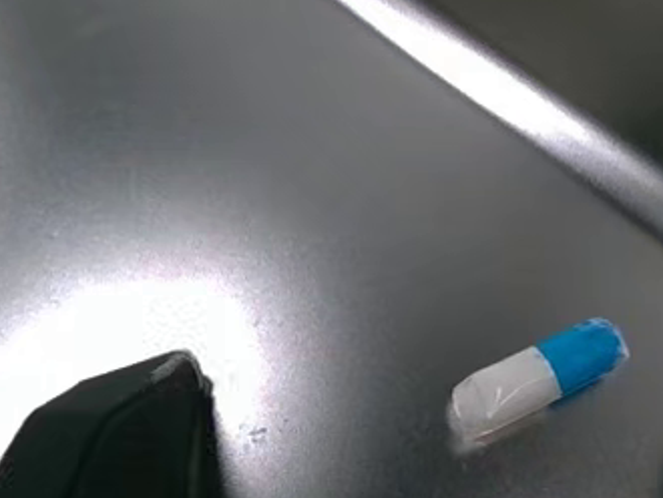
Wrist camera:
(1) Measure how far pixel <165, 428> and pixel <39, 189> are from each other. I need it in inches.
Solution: Somewhere around 2 inches.
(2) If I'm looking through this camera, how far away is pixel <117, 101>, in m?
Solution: Close to 0.13 meters.
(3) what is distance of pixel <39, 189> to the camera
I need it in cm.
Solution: Looks like 12 centimeters.
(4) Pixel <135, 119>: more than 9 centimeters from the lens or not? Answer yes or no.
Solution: yes
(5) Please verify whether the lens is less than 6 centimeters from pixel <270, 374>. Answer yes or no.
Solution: no
